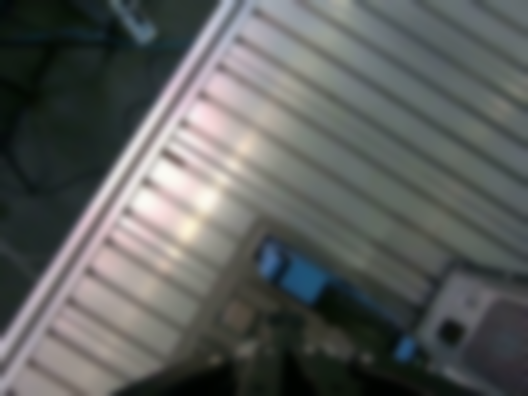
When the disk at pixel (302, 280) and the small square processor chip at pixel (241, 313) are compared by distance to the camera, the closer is the disk.
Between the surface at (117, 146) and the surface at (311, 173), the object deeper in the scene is the surface at (117, 146).
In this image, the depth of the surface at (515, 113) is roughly 39.5 cm.
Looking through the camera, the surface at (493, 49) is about 39.8 cm away.
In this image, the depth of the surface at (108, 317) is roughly 36.9 cm.
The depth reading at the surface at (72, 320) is 36.9 cm.
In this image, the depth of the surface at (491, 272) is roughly 31.9 cm.
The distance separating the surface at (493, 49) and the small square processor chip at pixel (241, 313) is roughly 43.8 cm.
